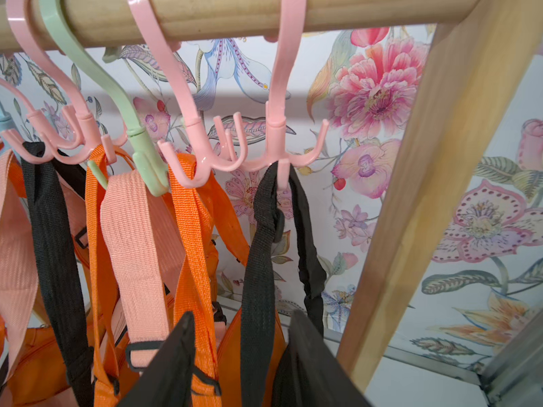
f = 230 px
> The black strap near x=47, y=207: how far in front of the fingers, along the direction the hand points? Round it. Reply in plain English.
Looking down the gripper's axis, the fingertips are behind the black strap near x=47, y=207 by 5 in.
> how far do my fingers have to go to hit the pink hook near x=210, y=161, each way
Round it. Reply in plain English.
For the tool tip to get to the pink hook near x=210, y=161, move it 1 in to the left, 1 in up and 3 in forward.
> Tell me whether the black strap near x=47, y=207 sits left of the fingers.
yep
